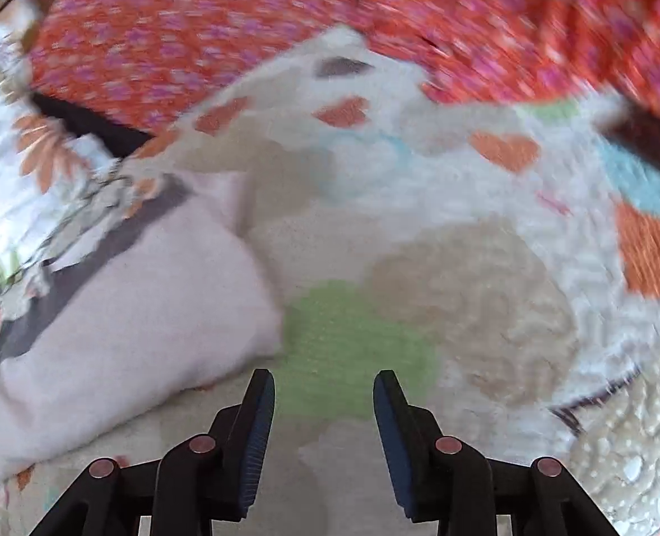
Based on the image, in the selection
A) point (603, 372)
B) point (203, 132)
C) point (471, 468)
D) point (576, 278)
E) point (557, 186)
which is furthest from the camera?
point (203, 132)

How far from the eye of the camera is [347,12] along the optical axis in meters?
0.473

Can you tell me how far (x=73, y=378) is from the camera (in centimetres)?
18.4

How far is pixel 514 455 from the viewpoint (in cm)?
12.4

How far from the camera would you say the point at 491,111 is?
0.870ft

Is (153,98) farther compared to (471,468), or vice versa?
(153,98)

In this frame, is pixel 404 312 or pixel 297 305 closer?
pixel 404 312

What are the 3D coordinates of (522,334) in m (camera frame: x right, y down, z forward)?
(0.099, 0.033, 0.154)

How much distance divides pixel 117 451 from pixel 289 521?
137 mm

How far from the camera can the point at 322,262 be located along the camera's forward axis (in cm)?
22.8

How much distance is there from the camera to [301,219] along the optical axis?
259 millimetres

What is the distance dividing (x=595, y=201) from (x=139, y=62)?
0.608 metres

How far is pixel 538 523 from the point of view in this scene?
0.045 m

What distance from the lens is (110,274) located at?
226 mm

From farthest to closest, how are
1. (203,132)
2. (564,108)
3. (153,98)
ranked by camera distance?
(153,98) > (203,132) > (564,108)

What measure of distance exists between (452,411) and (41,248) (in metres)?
0.607

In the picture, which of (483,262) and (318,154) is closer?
(483,262)

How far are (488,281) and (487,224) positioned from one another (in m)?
0.043

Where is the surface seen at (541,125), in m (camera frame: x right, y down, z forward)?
(0.180, -0.124, 0.235)

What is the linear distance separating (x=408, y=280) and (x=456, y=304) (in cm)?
3.3

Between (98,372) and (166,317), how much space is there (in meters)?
0.067

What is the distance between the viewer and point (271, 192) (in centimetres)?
28.8

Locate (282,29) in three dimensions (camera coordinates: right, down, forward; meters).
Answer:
(-0.077, -0.400, 0.472)
